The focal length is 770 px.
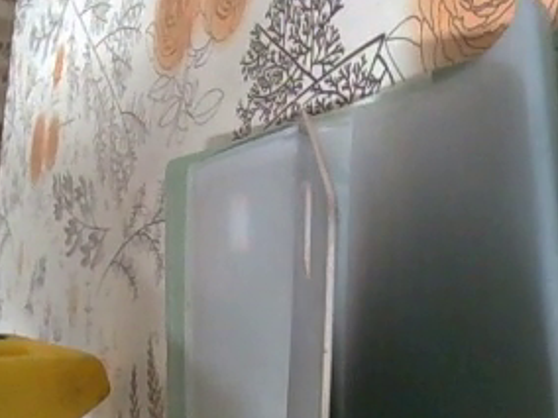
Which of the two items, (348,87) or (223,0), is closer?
(348,87)

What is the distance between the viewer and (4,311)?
1.587ft

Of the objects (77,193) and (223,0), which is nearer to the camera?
(223,0)

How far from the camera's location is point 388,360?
0.365 feet

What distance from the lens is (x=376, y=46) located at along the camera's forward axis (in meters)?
0.142

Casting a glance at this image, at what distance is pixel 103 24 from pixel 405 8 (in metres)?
0.215

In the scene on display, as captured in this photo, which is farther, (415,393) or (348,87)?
(348,87)

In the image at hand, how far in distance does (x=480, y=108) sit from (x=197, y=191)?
94mm

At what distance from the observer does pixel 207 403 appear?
0.557ft

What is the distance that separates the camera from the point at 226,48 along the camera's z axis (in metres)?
0.205

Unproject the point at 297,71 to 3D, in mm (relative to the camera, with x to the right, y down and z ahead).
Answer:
(4, -29, 168)

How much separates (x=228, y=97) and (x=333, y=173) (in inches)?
2.97

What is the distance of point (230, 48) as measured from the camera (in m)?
0.202

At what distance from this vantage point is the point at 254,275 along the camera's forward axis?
150 millimetres

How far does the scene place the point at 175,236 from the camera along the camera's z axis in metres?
0.191

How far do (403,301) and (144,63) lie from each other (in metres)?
0.182

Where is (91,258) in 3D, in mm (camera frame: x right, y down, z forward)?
(-74, 20, 307)

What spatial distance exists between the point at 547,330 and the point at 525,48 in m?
0.033

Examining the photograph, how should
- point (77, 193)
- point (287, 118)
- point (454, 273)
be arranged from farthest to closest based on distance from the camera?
point (77, 193) > point (287, 118) > point (454, 273)

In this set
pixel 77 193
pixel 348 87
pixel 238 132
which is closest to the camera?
pixel 348 87

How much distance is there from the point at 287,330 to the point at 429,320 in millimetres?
37

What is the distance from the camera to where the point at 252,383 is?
0.486 ft

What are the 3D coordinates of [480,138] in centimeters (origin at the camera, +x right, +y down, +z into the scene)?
(2.5, -0.9, 9.7)
